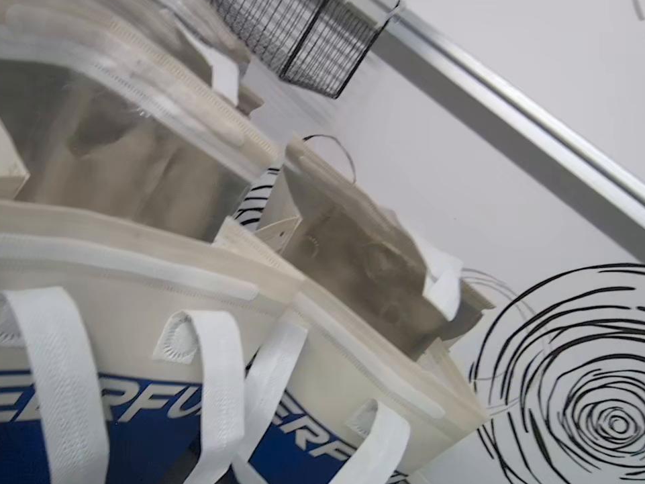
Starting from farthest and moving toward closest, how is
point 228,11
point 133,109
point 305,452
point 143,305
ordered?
point 228,11 > point 305,452 > point 133,109 > point 143,305

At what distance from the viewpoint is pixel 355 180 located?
2.265 ft

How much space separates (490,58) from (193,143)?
1.446 ft

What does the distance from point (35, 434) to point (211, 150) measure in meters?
0.188

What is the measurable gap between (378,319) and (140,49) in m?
0.226

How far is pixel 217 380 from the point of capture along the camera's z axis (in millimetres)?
216

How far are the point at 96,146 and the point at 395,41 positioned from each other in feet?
1.571

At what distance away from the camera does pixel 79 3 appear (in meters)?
0.224

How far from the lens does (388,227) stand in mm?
335

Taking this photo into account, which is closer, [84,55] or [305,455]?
[84,55]

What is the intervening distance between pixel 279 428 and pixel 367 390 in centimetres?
8.2

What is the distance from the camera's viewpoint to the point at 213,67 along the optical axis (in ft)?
1.132

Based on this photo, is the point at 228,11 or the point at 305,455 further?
the point at 228,11

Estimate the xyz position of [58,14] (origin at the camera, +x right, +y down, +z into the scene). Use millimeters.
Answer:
(-130, -103, 216)

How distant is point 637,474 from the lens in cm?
57.3

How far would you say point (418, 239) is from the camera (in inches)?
12.65

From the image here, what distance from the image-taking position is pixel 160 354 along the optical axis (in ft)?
0.766

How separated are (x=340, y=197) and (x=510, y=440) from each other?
1.490ft

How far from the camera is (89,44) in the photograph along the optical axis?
23.8 centimetres

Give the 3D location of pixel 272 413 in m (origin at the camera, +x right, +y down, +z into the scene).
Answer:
(-0.033, 0.101, 0.274)

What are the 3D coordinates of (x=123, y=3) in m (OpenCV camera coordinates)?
(-0.156, -0.170, 0.352)

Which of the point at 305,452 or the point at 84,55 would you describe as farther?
the point at 305,452

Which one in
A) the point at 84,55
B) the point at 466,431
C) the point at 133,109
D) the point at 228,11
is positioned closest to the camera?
the point at 84,55
